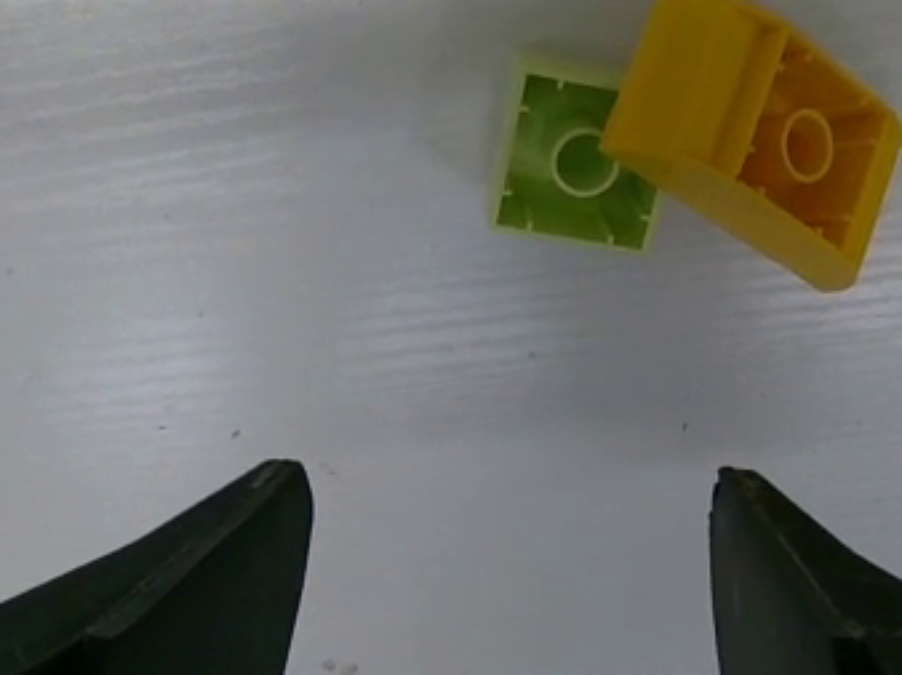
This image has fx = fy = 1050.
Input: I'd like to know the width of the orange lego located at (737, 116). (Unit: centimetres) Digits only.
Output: 3.5
